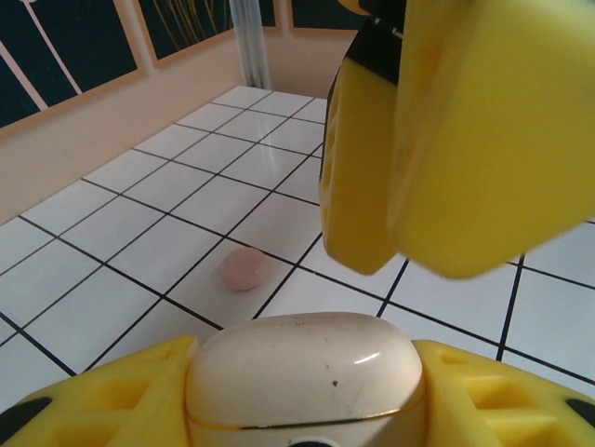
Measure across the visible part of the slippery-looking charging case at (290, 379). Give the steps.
Actual span: about 4.8 cm
Edges: (187, 379), (423, 379)
Apparent span = 423 - 187 = 236 px
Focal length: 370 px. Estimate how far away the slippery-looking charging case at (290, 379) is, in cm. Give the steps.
Depth = focal length * actual span / apparent span = 370 * 4.8 / 236 = 7.5 cm
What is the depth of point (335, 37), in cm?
69.5
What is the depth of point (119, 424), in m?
0.057
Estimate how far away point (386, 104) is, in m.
0.107
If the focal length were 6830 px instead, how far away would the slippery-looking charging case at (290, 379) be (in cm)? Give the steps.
Depth = focal length * actual span / apparent span = 6830 * 4.8 / 236 = 138.9 cm
